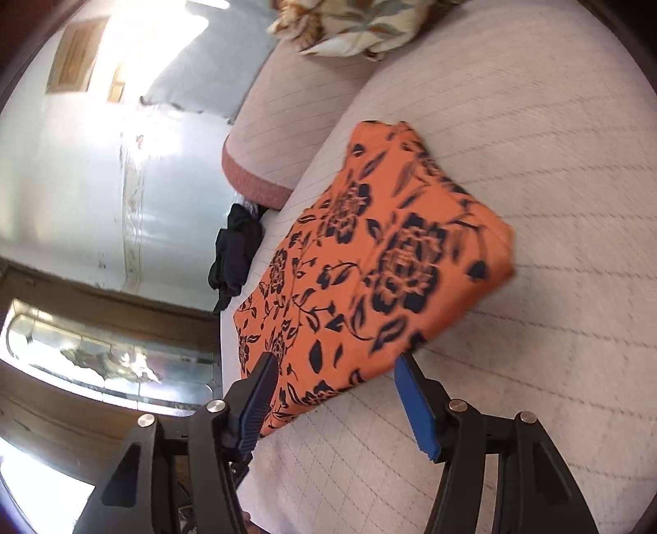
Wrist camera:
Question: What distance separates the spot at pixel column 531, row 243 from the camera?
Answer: 12 cm

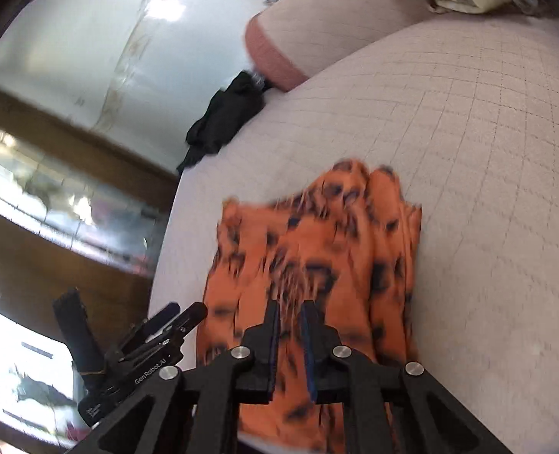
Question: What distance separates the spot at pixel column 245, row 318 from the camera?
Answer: 20 cm

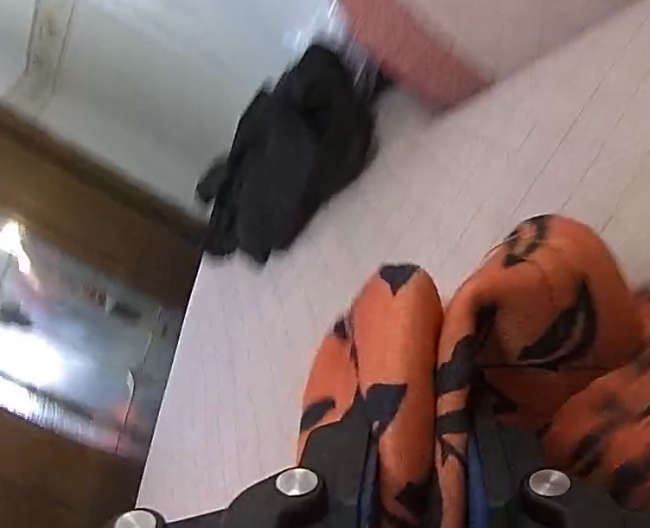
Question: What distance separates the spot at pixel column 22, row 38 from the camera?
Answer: 98 cm

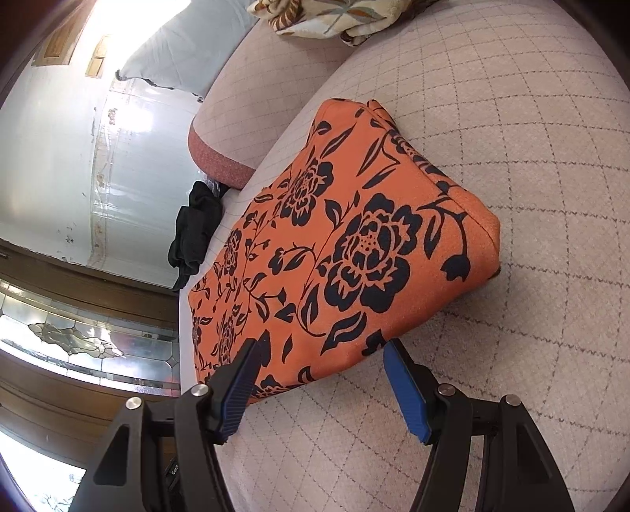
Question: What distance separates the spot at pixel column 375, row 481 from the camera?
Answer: 12 cm

